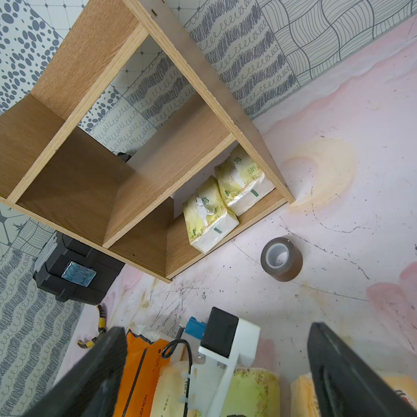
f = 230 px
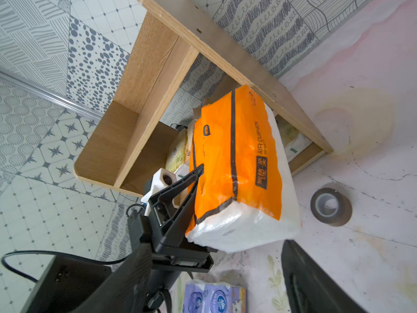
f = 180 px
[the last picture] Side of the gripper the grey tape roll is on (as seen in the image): right
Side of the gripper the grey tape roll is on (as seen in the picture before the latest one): right
